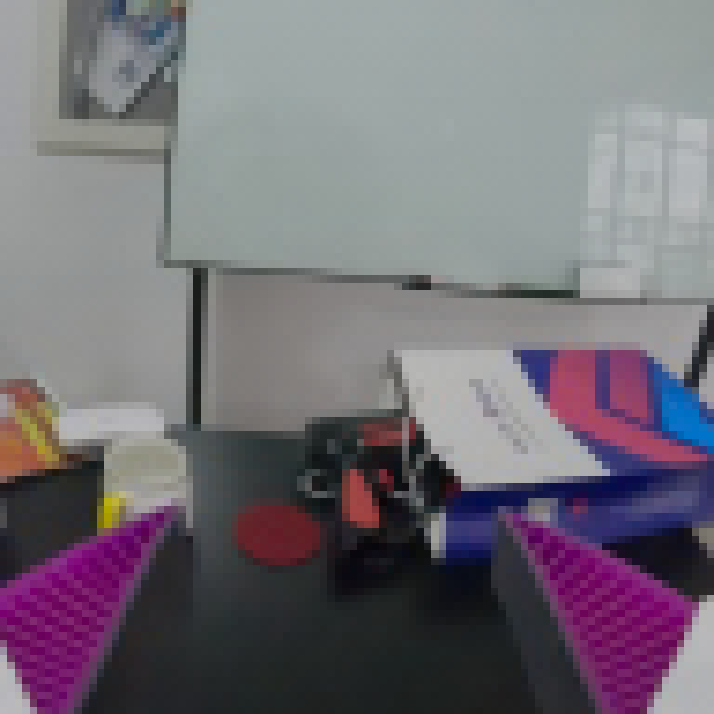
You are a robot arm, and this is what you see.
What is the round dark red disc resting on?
The round dark red disc is resting on the black table.
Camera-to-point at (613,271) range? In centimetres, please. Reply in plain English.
The camera is 106.0 centimeters from the point at (613,271).
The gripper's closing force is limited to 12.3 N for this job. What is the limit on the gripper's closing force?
The gripper's closing force is limited to 12.3 N.
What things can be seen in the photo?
Whiteboard, mug, red disc, blue and white box, black table, picture frame
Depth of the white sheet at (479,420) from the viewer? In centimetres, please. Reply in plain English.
Estimated at 74.3 centimeters.
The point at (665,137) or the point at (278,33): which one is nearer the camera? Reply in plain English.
The point at (278,33) is the nearer one.
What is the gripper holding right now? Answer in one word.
Nothing
